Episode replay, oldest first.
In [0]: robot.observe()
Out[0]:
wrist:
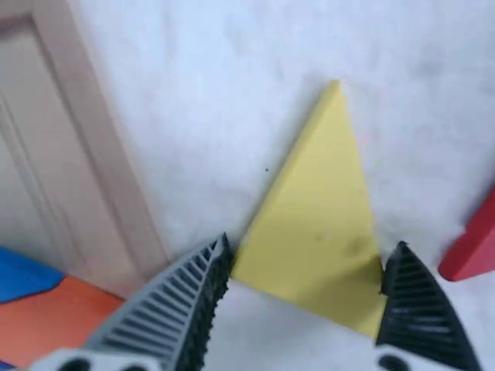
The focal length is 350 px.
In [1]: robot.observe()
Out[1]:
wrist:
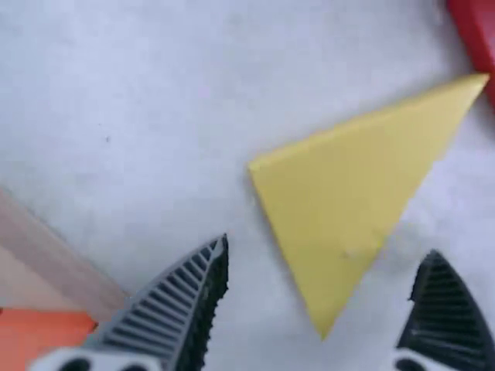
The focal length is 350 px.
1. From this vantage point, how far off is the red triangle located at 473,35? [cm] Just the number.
9.1
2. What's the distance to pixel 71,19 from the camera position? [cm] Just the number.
9.6
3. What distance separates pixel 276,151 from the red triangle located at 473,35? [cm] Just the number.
6.0
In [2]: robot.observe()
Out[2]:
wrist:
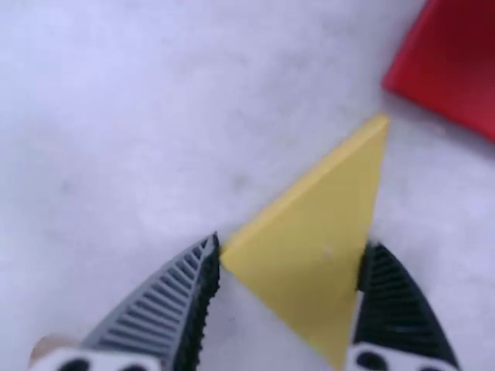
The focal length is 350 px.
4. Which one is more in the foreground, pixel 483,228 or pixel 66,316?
pixel 483,228
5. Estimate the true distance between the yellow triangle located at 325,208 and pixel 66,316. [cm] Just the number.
10.6
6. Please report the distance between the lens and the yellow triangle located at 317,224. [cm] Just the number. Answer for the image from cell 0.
11.0
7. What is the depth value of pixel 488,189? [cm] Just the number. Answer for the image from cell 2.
10.6
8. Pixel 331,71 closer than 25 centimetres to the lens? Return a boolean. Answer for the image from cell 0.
True
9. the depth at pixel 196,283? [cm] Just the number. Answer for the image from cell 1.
9.7
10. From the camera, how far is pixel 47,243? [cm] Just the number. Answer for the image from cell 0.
11.4
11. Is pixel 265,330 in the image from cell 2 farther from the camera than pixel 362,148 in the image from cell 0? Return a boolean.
True
